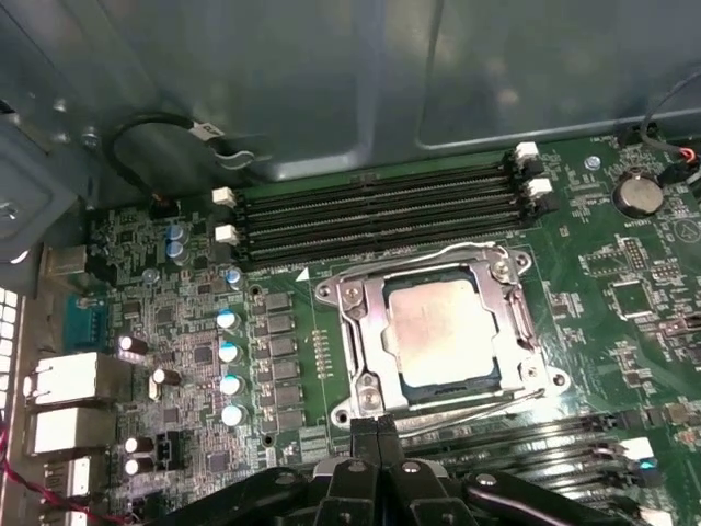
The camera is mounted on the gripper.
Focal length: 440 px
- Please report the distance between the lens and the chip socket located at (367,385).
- 185 millimeters.
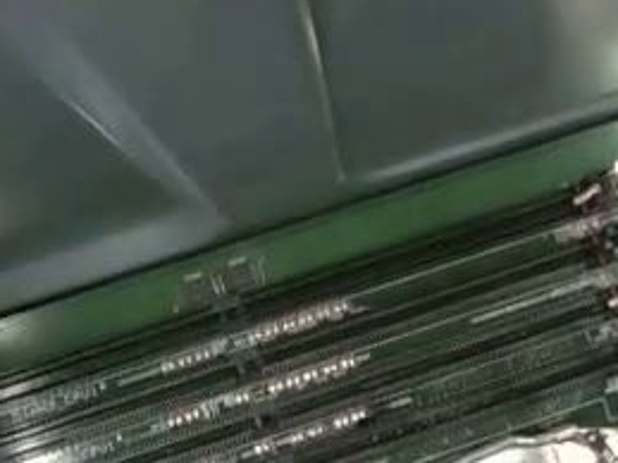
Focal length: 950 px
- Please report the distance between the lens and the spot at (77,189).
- 140 millimeters.
